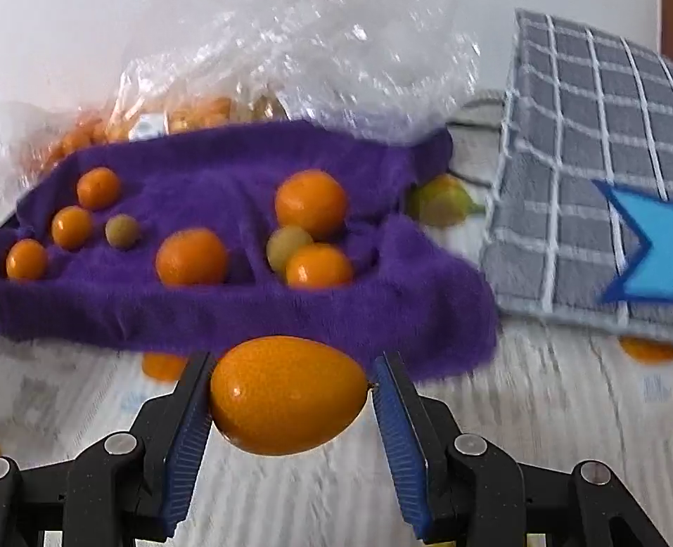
distant one of the oval orange fruit seen at (287, 396), the blue star seen at (660, 209)	The blue star.
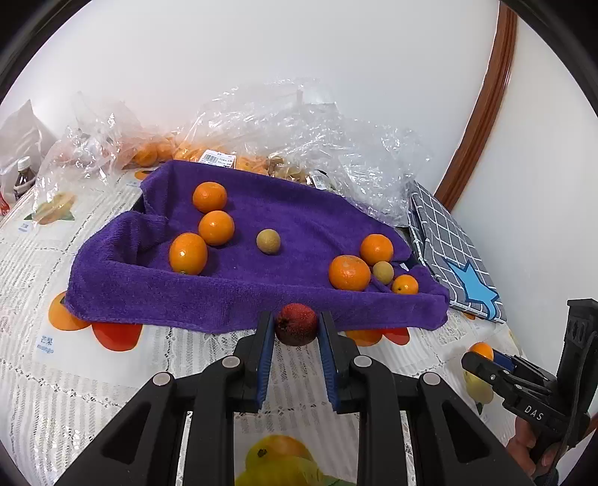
distant one of the kumquat seen at (481, 350), the spot at (459, 299)	The spot at (459, 299).
